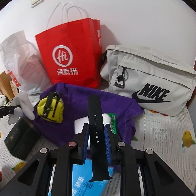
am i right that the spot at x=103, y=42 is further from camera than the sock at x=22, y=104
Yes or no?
Yes

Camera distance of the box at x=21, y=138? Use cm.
16.8 centimeters

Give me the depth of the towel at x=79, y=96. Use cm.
35.0 centimeters

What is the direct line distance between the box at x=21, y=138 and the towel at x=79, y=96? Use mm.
255 millimeters

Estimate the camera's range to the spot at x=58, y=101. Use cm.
28.5 centimeters

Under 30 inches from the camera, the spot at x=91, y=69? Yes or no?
Yes

